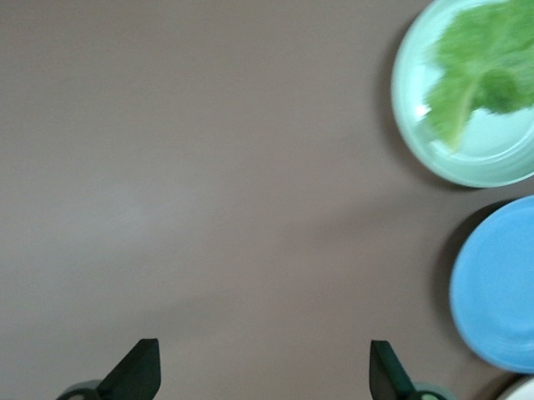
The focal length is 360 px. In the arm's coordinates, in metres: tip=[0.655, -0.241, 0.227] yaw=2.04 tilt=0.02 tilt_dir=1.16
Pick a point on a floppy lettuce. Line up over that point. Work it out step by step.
Floppy lettuce: pixel (504, 54)
Going straight down, the gripper lands at: (275, 259)
Offset right in the image ≈ 0.229 m
Offset up in the image ≈ 0.204 m
Image right, in the arm's axes = (cos(yaw), sin(yaw)) = (cos(2.04), sin(2.04)) = (-0.452, 0.892)
Image up, in the arm's axes = (-sin(yaw), cos(yaw)) = (-0.892, -0.452)
Move = offset right × image right + offset up × image up = 0.229 × (-0.452, 0.892) + 0.204 × (-0.892, -0.452) = (-0.285, 0.112) m
Target = tip + move = (0.655, -0.241) + (-0.285, 0.112) = (0.370, -0.129) m
Distance to move = √((-0.285)² + 0.112²) = 0.306 m
Already lined up (within 0.02 m)? 0.306 ≥ 0.02, so no
